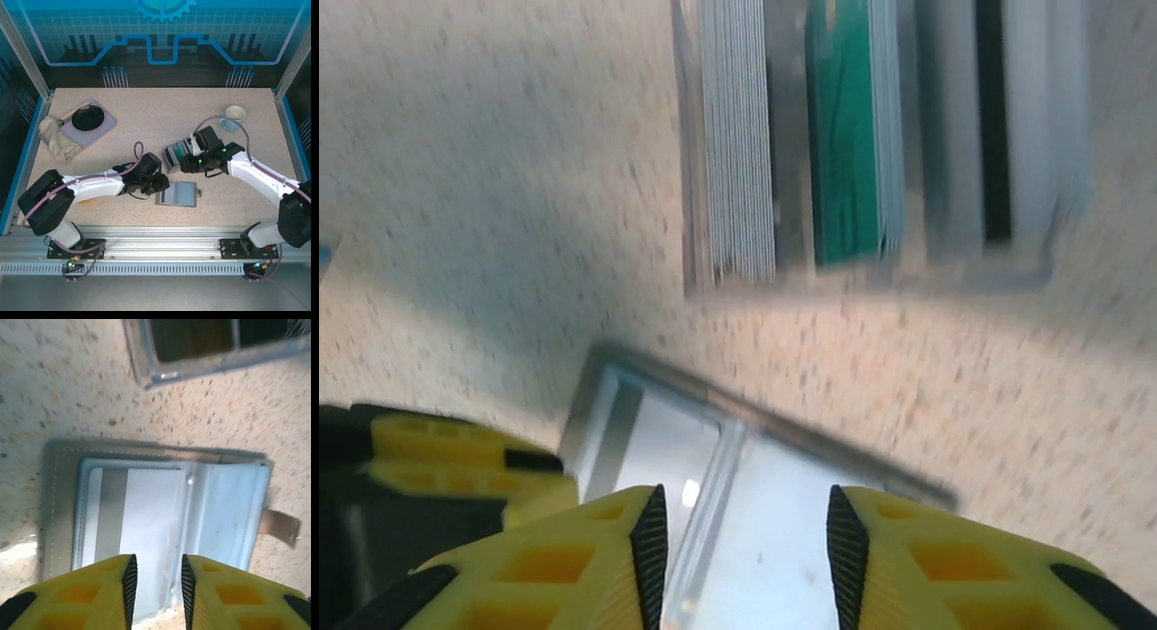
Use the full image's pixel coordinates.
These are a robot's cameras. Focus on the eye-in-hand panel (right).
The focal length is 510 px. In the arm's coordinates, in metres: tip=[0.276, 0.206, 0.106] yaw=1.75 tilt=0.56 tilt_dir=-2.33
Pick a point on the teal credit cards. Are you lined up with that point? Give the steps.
Teal credit cards: at (843, 131)
Where the gripper would land: (845, 406)
Error right in the picture ≈ 0.008 m
Error up in the picture ≈ 0.085 m
Picture right, in the arm's axes = (cos(yaw), sin(yaw)) = (cos(1.75), sin(1.75)) = (-0.178, 0.984)
Picture up, in the arm's axes = (-sin(yaw), cos(yaw)) = (-0.984, -0.178)
Move = error right * picture right + error up * picture up = 0.008 * (-0.178, 0.984) + 0.085 * (-0.984, -0.178) = (-0.085, -0.007) m
Target = tip + move = (0.276, 0.206) + (-0.085, -0.007) = (0.191, 0.199) m
Distance to move = sqrt((-0.085)^2 + (-0.007)^2) = 0.085 m
Lined up (within 0.02 m)? 0.085 >= 0.02, so no
